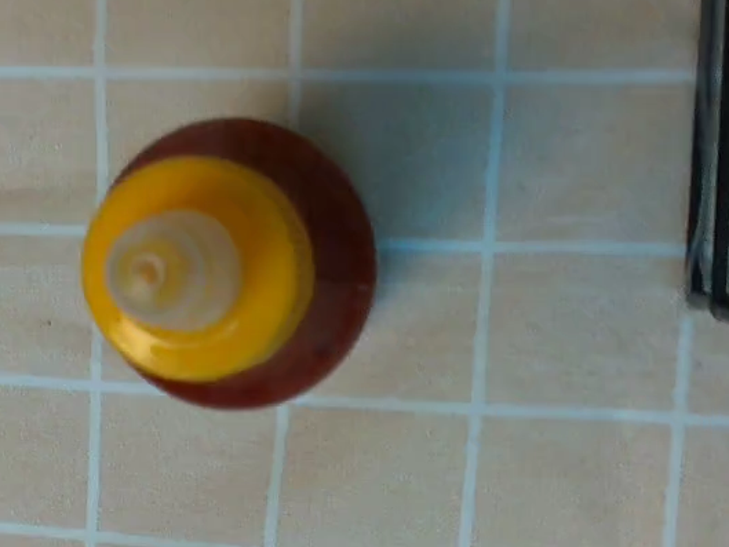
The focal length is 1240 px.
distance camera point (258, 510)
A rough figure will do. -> Roughly 31 centimeters
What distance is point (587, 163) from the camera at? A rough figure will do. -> Roughly 31 centimeters
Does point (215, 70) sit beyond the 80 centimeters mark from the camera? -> No
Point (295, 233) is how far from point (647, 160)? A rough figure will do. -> Roughly 15 centimeters
